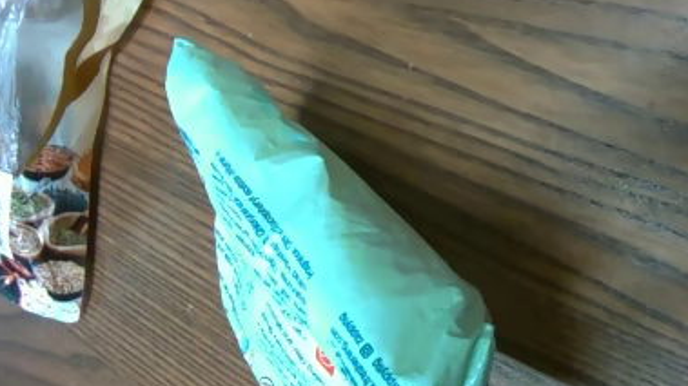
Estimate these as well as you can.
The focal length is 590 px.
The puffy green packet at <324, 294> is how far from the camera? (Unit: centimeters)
Maybe 9.8cm.
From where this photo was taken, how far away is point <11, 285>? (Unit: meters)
0.251m, roughly.
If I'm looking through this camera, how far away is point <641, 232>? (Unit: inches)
About 5.1in from the camera.
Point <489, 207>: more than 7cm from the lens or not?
Yes.
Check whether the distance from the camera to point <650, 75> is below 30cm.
Yes.
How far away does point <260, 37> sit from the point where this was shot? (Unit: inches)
Roughly 7.4in.
